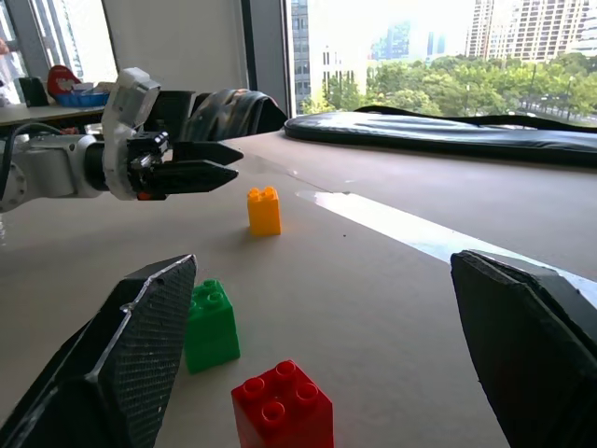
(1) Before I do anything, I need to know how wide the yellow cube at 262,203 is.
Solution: 3.1 centimetres
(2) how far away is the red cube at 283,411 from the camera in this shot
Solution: 14.1 centimetres
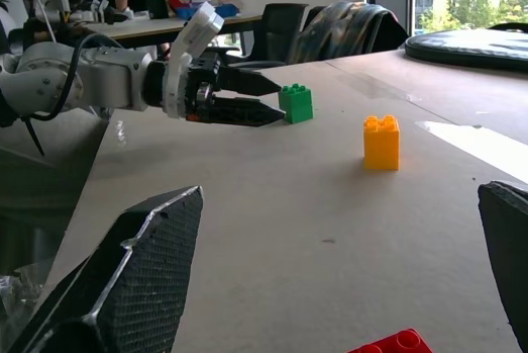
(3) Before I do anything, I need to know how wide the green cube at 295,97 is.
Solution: 3.9 centimetres
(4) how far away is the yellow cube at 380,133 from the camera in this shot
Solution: 34.3 centimetres
